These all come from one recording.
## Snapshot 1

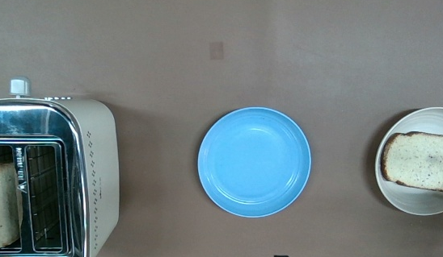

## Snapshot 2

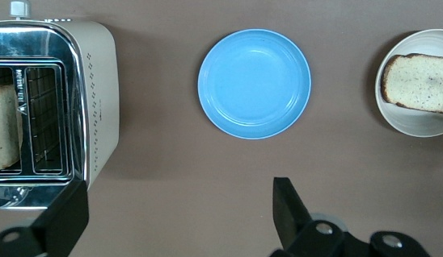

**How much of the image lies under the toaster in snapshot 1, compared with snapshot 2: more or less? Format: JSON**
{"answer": "less"}

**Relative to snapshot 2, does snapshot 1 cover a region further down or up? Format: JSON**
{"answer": "up"}

